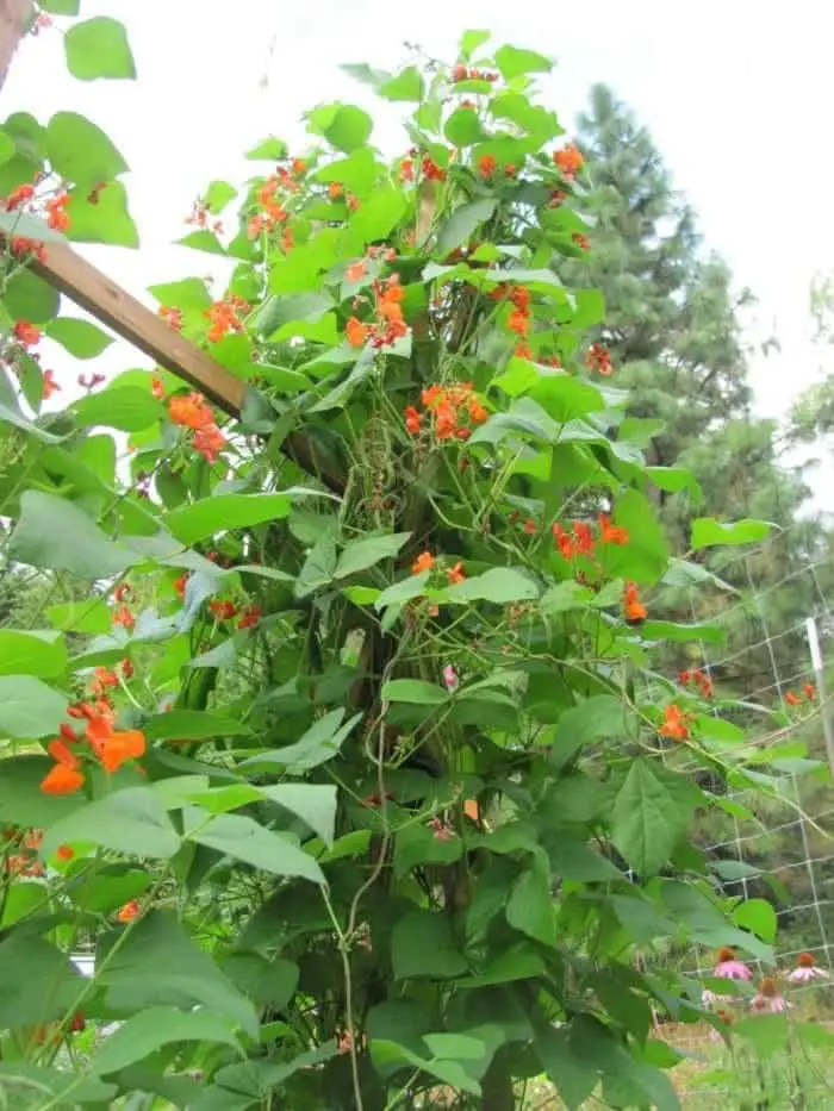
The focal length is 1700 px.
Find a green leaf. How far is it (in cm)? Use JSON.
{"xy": [166, 972], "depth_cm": 104.6}
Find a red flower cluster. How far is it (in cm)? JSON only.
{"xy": [97, 742], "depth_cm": 105.9}
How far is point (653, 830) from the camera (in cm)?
145.9
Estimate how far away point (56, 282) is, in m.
1.482
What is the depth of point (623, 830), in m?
1.456
